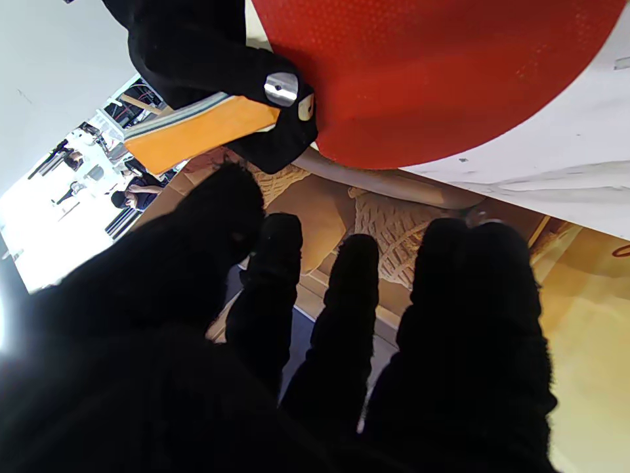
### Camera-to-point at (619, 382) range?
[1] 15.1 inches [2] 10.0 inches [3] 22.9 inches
1

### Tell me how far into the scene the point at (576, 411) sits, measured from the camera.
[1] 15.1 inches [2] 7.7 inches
1

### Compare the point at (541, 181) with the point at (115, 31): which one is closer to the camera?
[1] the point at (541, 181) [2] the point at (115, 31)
1

